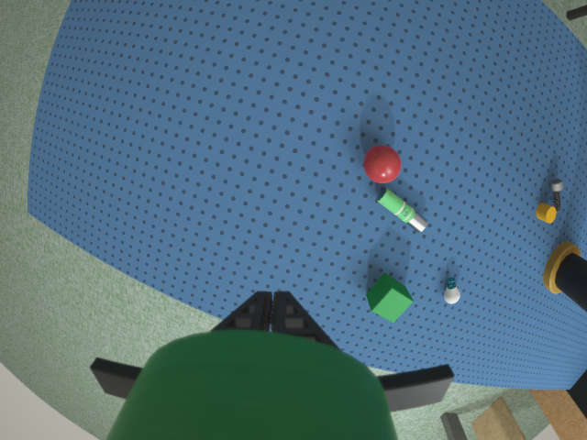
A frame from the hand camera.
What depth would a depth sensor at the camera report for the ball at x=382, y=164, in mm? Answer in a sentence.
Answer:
It's 254 mm away.
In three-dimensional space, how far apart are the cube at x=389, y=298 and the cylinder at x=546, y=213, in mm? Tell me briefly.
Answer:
About 260 mm.
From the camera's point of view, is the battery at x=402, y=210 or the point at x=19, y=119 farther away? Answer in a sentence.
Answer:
I think the point at x=19, y=119.
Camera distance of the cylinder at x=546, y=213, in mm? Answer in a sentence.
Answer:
That's 271 mm.
